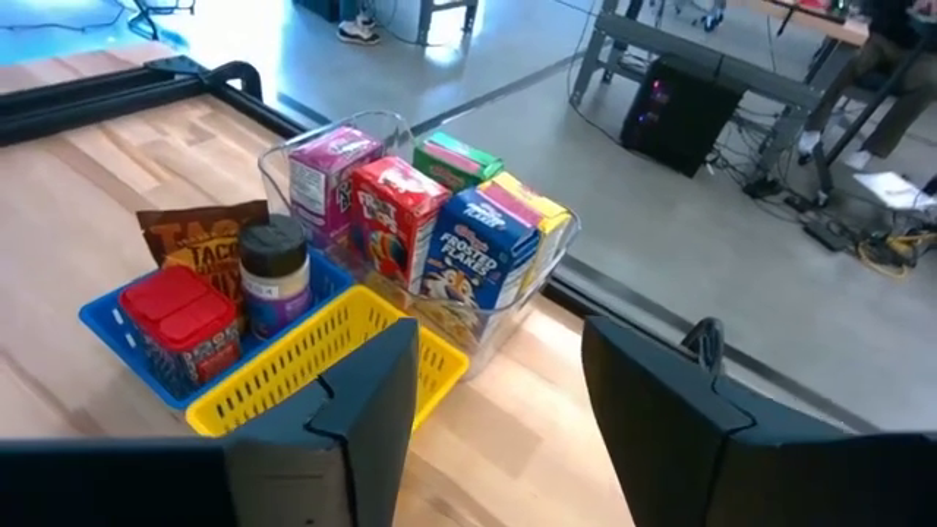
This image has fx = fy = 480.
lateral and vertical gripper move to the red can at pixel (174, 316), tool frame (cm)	19.3 left, 8.1 down
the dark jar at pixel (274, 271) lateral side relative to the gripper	left
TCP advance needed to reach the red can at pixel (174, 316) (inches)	6.7
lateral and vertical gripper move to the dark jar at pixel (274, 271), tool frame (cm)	14.0 left, 6.4 down
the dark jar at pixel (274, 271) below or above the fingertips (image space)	above
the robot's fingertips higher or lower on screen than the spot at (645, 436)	higher
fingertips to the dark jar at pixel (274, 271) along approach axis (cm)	20.1
